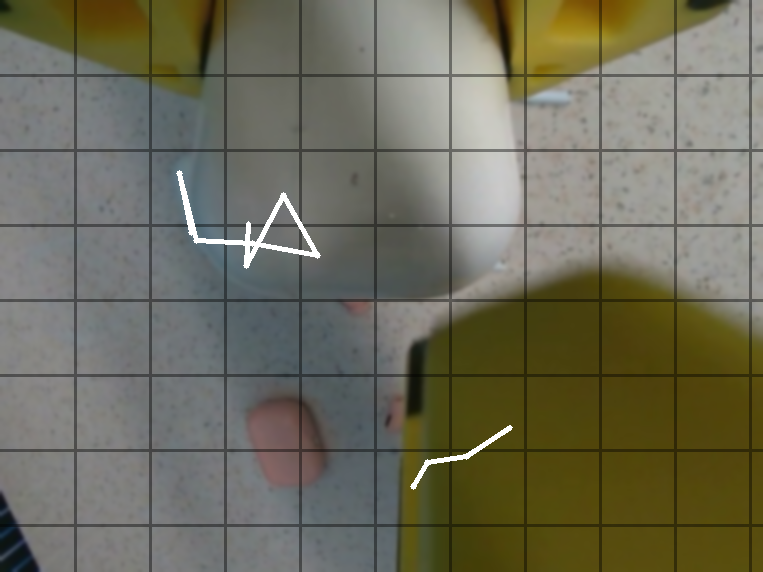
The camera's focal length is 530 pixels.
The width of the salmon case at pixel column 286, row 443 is 1.7 inches.
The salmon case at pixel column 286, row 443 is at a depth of 13.4 inches.
